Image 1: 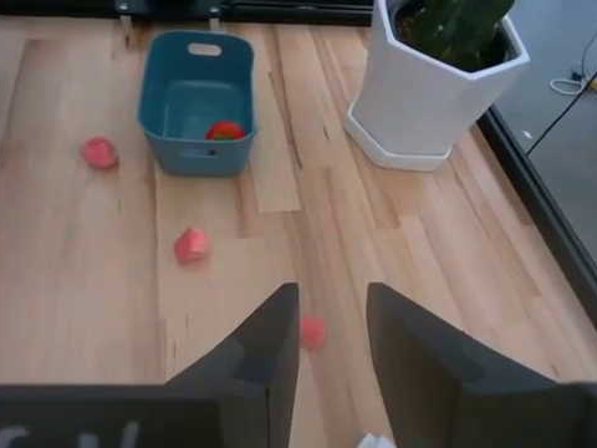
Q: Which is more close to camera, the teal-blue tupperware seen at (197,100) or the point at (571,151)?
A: The teal-blue tupperware seen at (197,100).
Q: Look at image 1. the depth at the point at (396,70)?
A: 34.7 cm or so.
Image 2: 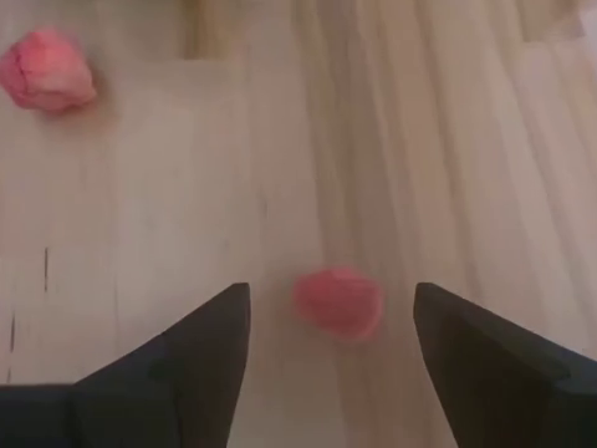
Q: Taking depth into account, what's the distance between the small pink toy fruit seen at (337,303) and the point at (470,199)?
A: About 6.5 cm.
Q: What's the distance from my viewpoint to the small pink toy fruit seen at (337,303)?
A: I'd say 11.6 cm.
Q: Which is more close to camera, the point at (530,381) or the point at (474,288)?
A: the point at (530,381)
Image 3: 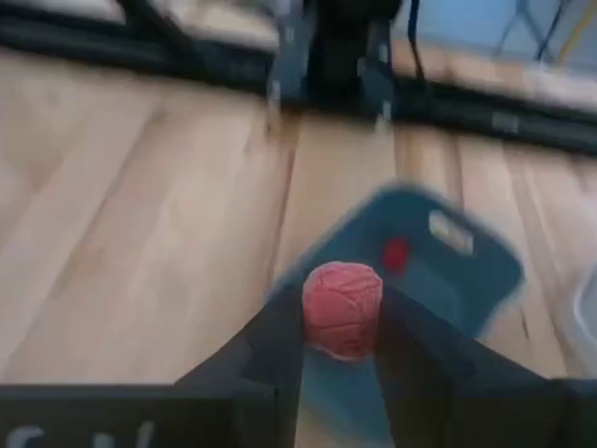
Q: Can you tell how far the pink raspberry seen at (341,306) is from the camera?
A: The camera is 9.0 cm from the pink raspberry seen at (341,306).
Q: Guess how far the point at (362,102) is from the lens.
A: The point at (362,102) sits about 38.8 cm away.
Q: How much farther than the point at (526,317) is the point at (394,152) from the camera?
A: It's 9.5 cm deeper.
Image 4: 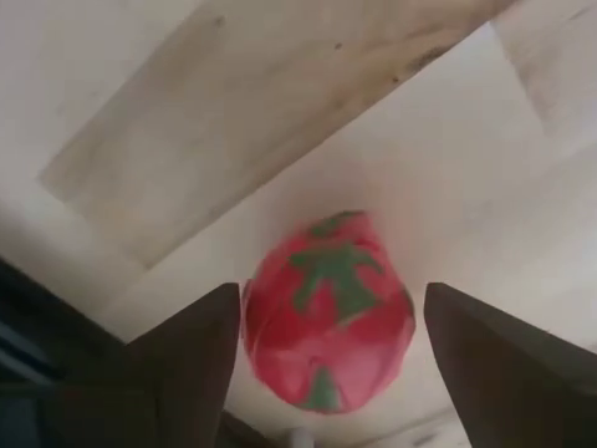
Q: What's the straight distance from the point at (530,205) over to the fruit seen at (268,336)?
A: They're about 8.9 cm apart.
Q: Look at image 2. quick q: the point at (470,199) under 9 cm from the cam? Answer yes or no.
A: No
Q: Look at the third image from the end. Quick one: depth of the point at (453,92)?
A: About 15.2 cm.
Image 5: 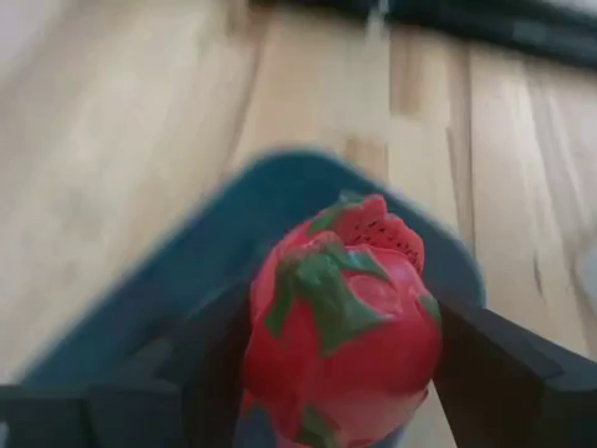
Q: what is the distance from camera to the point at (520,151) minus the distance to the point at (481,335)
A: The point at (520,151) sits 20.6 cm further back.
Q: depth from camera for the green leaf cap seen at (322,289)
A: Roughly 6.4 cm.
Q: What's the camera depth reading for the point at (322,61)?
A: The depth is 29.3 cm.
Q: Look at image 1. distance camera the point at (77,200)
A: I'd estimate 36.1 cm.
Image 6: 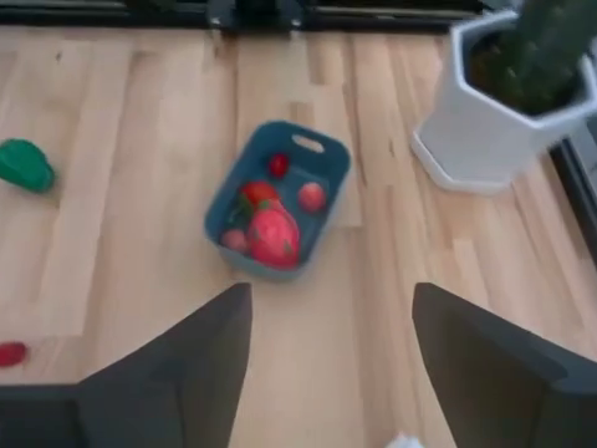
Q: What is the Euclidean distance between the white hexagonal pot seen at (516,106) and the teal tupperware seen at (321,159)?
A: Straight line: 19.2 cm.
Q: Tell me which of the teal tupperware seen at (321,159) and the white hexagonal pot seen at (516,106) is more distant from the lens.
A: I think the teal tupperware.
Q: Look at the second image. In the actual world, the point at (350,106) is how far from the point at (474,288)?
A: They're about 7.7 cm apart.
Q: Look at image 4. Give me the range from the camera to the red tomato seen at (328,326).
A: Around 8.8 cm.
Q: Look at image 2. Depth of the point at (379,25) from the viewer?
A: Close to 15.6 cm.
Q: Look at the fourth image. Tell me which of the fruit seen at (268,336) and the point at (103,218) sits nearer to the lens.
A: The fruit seen at (268,336) is closer.
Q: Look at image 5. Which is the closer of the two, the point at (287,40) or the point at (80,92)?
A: The point at (80,92) is closer to the camera.
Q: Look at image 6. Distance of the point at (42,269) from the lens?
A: Somewhere near 39.0 cm.
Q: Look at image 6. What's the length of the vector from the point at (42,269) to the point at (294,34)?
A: I'd say 42.8 cm.
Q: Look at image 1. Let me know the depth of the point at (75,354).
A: About 29.2 cm from the camera.
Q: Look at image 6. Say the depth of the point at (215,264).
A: Depth: 40.3 cm.
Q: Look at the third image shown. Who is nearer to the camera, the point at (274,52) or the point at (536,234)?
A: The point at (536,234) is nearer.
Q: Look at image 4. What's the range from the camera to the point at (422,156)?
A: About 11.4 cm from the camera.
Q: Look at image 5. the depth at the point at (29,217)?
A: It's roughly 19.6 cm from the lens.
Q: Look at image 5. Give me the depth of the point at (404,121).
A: The point at (404,121) sits about 27.6 cm away.
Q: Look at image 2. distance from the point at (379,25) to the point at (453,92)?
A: It's about 3.9 cm.
